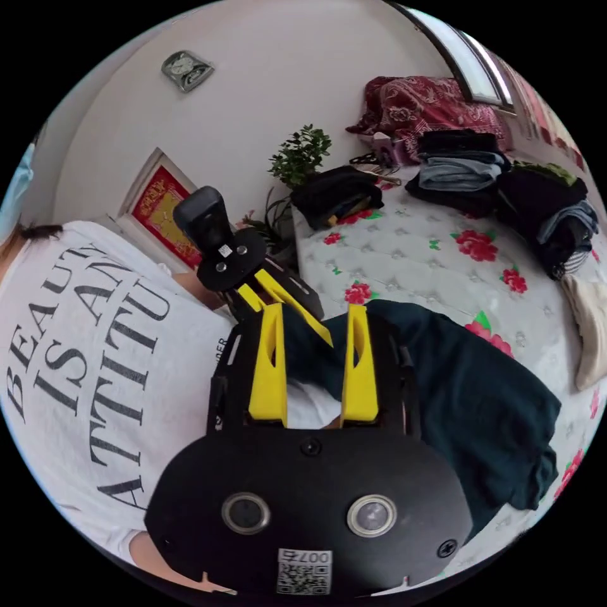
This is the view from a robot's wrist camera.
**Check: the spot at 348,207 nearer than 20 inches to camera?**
no

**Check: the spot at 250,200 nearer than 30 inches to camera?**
no

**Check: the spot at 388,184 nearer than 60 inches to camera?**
yes

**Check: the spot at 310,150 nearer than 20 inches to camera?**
no

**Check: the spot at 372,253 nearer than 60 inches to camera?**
yes

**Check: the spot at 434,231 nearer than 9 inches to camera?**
no

